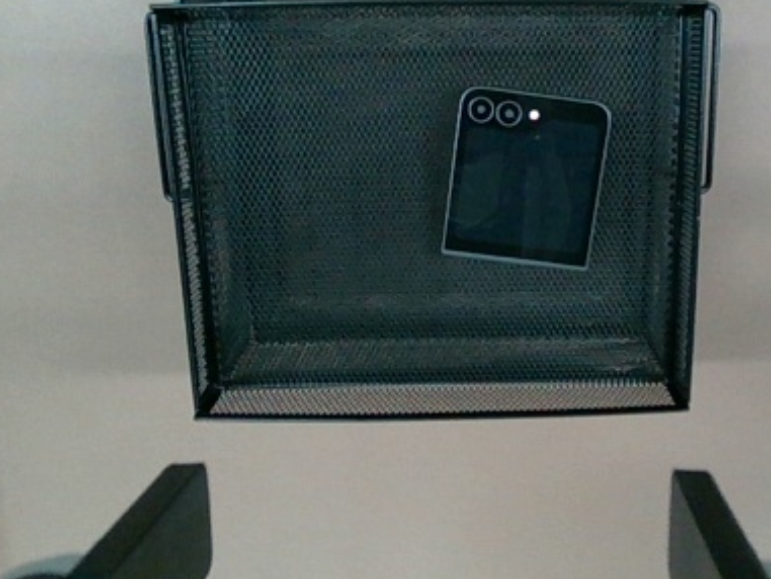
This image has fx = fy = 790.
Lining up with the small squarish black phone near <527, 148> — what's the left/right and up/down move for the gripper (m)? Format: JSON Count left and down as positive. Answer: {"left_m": -0.026, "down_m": -0.061}
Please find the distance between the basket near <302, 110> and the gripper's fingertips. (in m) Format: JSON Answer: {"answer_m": 0.372}
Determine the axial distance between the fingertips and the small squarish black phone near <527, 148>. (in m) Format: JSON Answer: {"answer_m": 0.214}
